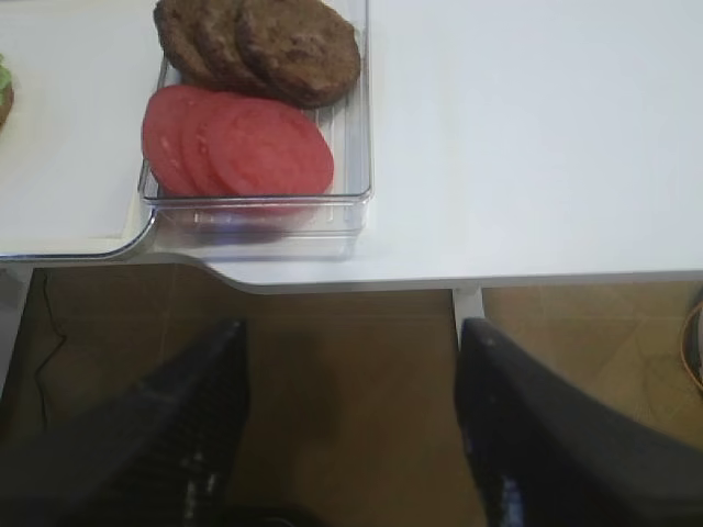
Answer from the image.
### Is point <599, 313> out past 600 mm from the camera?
yes

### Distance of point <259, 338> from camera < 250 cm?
yes

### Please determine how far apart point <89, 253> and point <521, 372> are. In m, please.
It's about 0.291 m.

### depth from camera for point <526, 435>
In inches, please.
It's 3.1 in away.

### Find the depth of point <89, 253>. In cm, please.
31.6 cm.

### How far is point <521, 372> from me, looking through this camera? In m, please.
I'd say 0.091 m.

